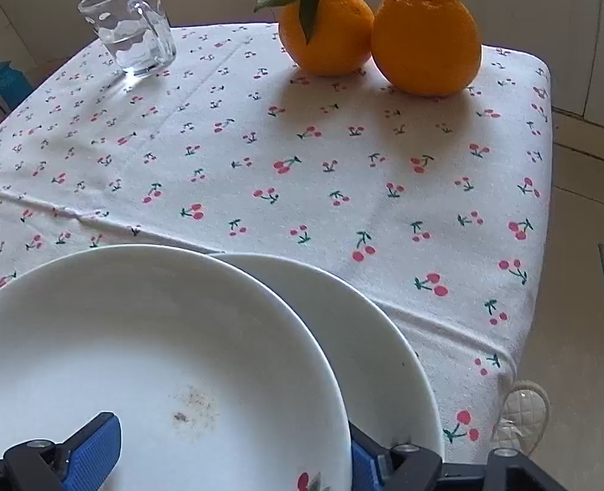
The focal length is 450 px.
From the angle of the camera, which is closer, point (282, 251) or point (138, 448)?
point (138, 448)

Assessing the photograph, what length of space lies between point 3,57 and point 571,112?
2004mm

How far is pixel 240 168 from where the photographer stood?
293 mm

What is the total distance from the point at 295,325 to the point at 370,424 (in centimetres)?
4.2

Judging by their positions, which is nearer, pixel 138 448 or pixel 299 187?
pixel 138 448

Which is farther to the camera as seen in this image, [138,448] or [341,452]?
[138,448]

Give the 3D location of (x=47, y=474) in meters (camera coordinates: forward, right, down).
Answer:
(0.066, -0.047, 0.042)

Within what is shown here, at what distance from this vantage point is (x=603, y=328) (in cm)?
71.4

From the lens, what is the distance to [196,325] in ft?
0.51

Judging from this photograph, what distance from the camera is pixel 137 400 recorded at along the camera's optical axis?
5.89 inches

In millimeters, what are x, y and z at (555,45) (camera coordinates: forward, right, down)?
(837, 591, -472)

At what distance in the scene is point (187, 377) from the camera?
152 mm

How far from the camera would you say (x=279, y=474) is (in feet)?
0.41

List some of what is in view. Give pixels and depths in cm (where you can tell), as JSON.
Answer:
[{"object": "table", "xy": [300, 171], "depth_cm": 28.1}, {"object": "glass mug", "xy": [130, 32]}, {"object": "plate", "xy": [158, 470], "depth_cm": 13.4}]

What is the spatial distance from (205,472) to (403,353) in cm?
7.7

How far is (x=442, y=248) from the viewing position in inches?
8.98

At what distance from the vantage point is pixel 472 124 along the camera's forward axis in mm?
288

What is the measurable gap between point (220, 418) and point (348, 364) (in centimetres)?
4.8
